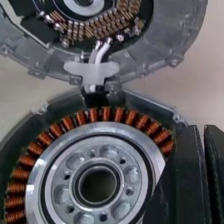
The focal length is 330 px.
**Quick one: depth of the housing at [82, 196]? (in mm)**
143 mm.

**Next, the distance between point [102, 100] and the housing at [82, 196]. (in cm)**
4.6 cm.

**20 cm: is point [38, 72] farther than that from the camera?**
No.

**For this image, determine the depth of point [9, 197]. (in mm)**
149 mm.

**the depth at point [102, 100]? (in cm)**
16.2 cm.

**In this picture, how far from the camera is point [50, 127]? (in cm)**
16.1 cm.

